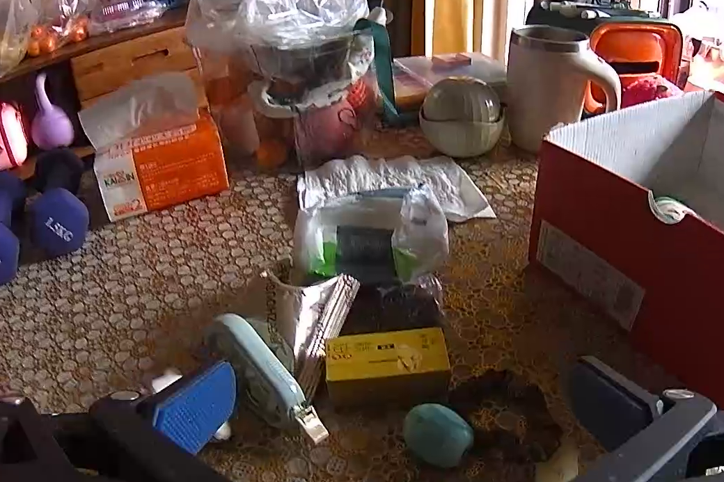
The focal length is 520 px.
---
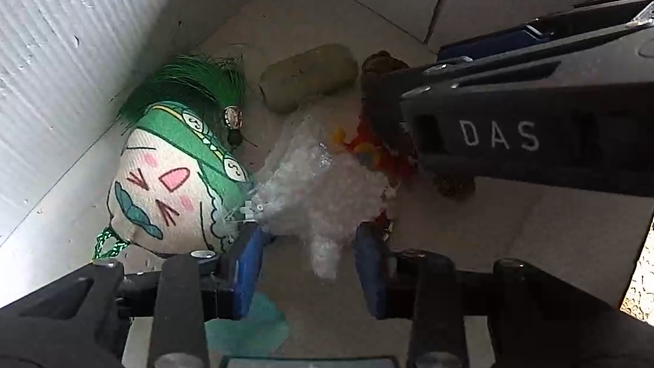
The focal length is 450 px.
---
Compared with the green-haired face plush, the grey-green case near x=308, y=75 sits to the right in the photo.
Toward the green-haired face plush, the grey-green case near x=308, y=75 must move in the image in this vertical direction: down.
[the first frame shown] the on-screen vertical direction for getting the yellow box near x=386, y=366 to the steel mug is up
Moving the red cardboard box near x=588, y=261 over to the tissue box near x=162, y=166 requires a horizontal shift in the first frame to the left.
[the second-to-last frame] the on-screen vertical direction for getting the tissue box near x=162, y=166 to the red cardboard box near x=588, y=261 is down
